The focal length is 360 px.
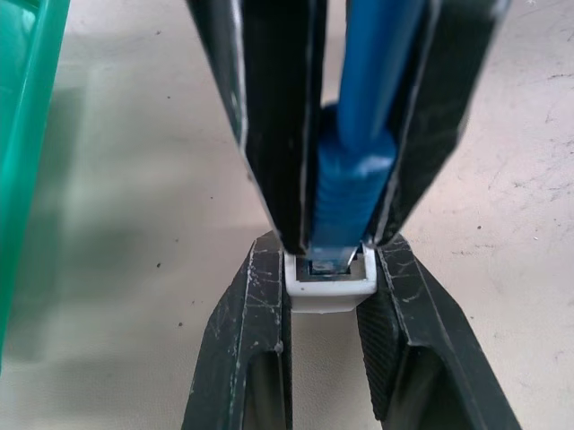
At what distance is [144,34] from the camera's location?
138 millimetres

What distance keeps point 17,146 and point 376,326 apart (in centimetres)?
11.1

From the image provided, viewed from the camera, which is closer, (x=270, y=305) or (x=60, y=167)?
(x=270, y=305)

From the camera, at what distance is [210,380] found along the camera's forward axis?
5.6 centimetres

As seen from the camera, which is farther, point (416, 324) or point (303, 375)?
point (303, 375)

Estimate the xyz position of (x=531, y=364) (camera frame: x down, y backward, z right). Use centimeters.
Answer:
(3.8, -8.9, 6.2)

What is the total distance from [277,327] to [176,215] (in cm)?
6.1

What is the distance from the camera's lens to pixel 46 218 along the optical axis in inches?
4.48

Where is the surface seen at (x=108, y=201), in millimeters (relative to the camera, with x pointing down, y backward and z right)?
(-5, -113, -58)

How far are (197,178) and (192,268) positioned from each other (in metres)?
0.03

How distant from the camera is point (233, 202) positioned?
0.357 ft

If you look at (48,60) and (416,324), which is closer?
(416,324)

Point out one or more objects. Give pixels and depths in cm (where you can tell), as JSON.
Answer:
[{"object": "tiny white plastic cube coupler", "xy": [329, 279], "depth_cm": 7.3}, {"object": "thin bright-blue network cable", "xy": [354, 193]}]

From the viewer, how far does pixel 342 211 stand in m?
0.06

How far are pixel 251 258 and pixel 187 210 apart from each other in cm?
4.1

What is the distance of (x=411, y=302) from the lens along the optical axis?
6.4cm

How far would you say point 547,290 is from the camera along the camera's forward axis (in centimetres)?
9.5

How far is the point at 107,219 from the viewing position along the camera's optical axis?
4.36 inches
